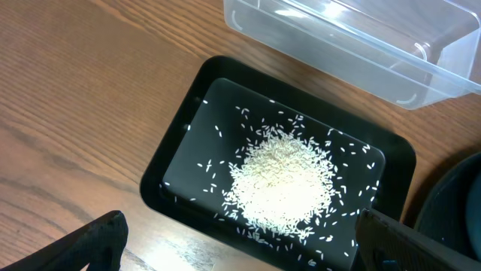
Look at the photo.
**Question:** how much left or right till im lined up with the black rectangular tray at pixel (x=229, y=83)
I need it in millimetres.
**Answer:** Left by 17 millimetres

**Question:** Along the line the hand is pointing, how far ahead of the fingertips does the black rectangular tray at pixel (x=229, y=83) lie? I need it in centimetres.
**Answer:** 24.3 centimetres

